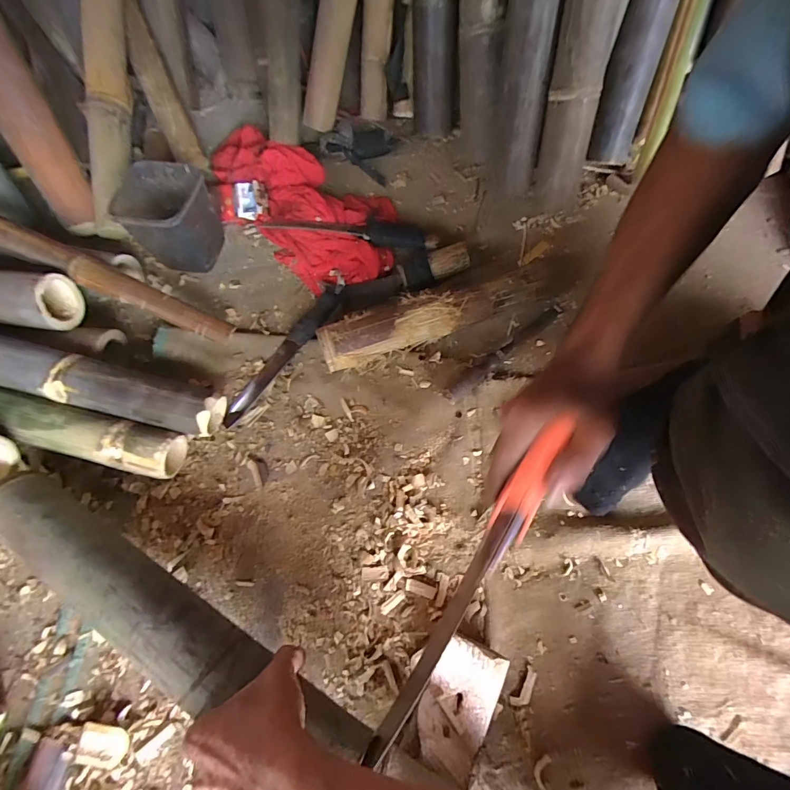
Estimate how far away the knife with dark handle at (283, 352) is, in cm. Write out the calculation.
Endpoints: (343, 286), (223, 424)
Real size ~ 27.2 cm
Apparent size = sqrt((343 - 223)**2 + (424 - 286)**2) = 183 px
Focal length ~ 400 px
Depth = focal length * real size / apparent size = 400 * 27.2 / 183 = 59.5 cm
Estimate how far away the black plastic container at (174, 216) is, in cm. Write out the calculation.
Endpoints: (110, 214), (219, 215)
Real size ~ 16.9 cm
Apparent size = sqrt((219 - 110)**2 + (215 - 214)**2) = 109 px
Depth = focal length * real size / apparent size = 400 * 16.9 / 109 = 62.0 cm
